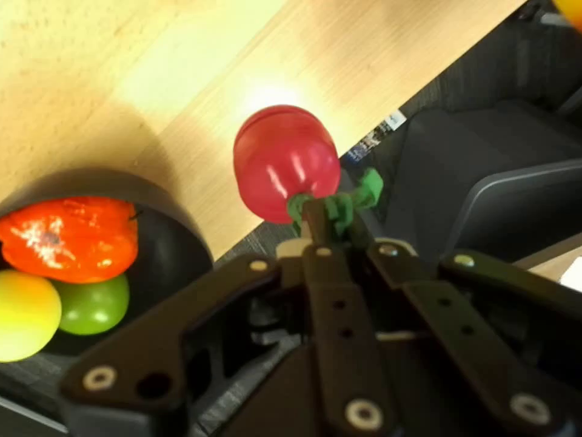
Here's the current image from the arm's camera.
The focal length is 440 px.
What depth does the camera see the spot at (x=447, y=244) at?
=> It's 49 in away.
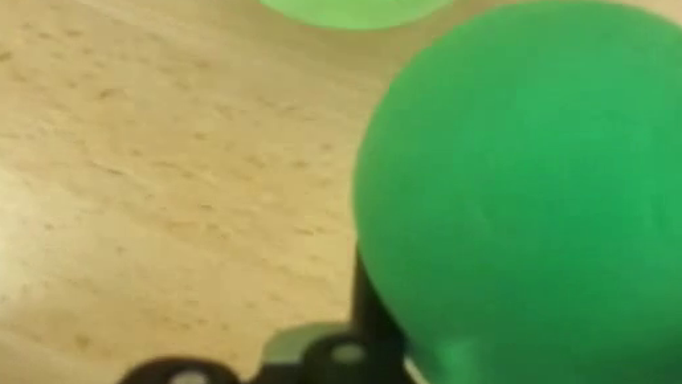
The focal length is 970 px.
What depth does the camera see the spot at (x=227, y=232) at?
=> It's 9 in away.
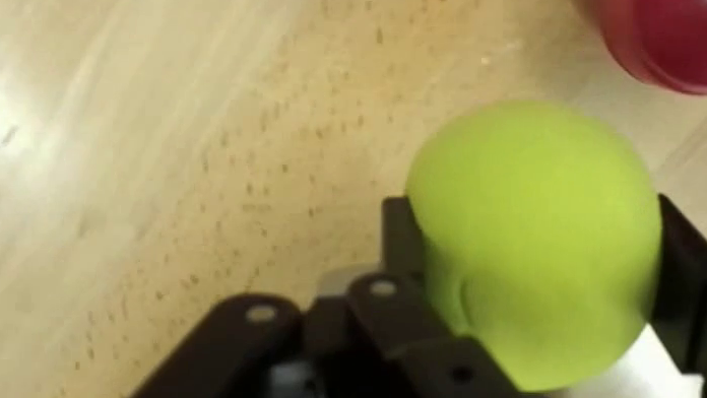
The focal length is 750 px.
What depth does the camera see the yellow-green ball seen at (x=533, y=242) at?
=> It's 5 in away.
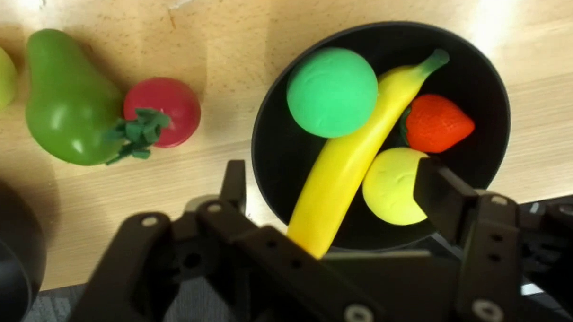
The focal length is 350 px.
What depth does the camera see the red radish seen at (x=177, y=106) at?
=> It's 9 in away.
